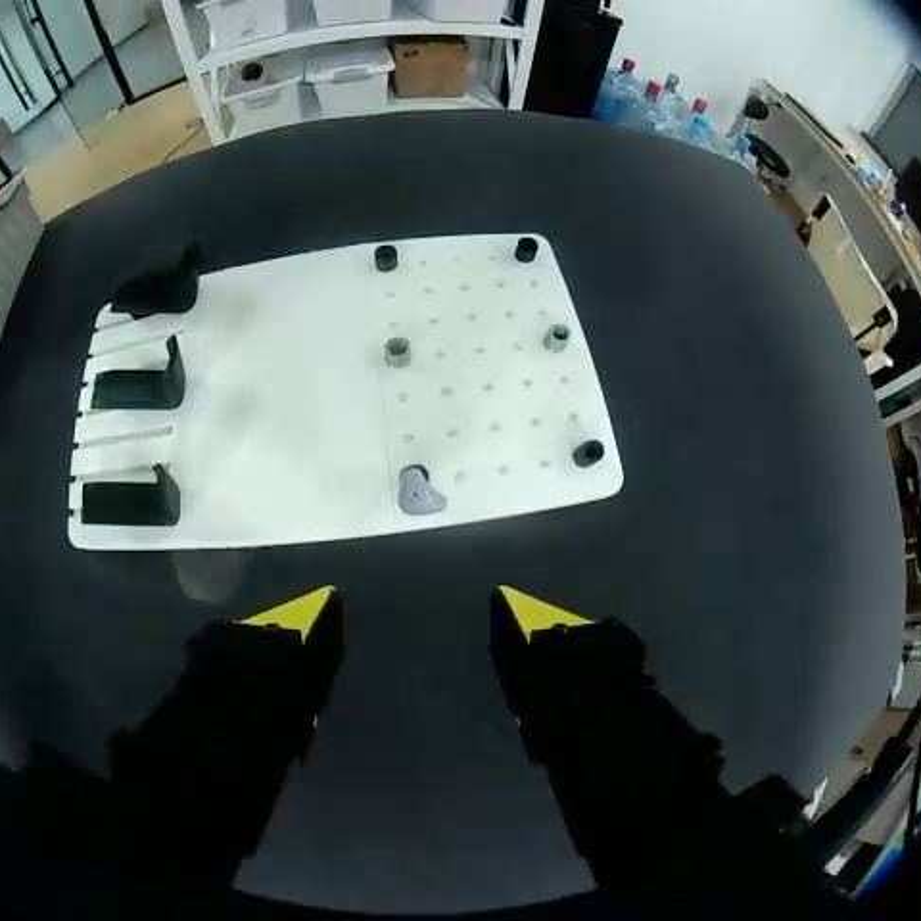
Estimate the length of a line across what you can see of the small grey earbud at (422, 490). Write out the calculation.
True size ≈ 1.8 cm
Edge pixels: (422, 467), (422, 515)
Apparent size = 515 - 467 = 48 px
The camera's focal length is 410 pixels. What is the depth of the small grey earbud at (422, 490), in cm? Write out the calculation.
Distance = focal length × true size / apparent size = 410 × 1.8 / 48 = 15.4 cm
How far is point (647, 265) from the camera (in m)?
0.226
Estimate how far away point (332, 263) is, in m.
0.207
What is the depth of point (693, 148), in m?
0.296
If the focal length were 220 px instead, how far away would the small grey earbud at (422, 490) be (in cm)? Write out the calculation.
Distance = focal length × true size / apparent size = 220 × 1.8 / 48 = 8.2 cm
